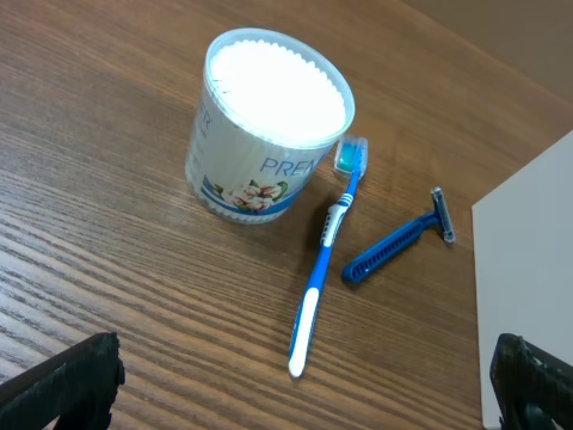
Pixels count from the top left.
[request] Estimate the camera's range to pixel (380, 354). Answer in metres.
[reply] approx. 0.226 metres
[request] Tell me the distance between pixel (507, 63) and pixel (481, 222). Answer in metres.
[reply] approx. 0.369 metres
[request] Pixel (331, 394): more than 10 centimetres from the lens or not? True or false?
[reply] true
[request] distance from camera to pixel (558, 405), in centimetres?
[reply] approx. 6.8 centimetres
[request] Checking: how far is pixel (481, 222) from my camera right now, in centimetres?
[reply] approx. 31.1 centimetres
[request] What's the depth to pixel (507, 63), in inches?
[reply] approx. 21.6 inches
